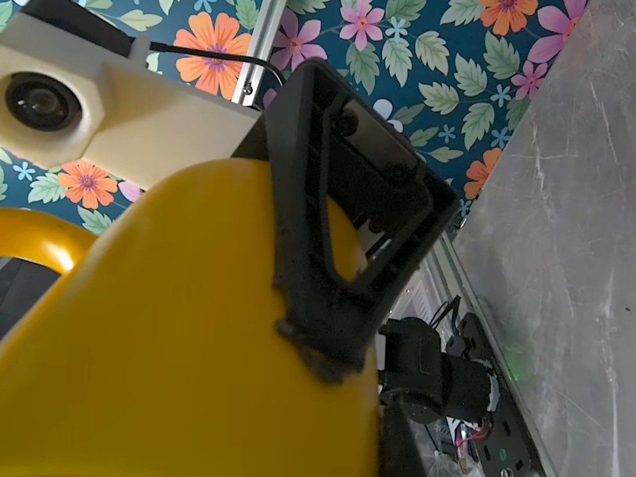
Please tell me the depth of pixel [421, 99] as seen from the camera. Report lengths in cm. 66.0 centimetres.
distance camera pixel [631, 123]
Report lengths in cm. 40.0 centimetres.
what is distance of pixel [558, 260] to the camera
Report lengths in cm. 45.8 centimetres.
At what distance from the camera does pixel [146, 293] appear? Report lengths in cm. 7.6 centimetres.
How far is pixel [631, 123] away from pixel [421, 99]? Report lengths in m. 0.317 metres.
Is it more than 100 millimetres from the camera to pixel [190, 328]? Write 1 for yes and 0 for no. 0
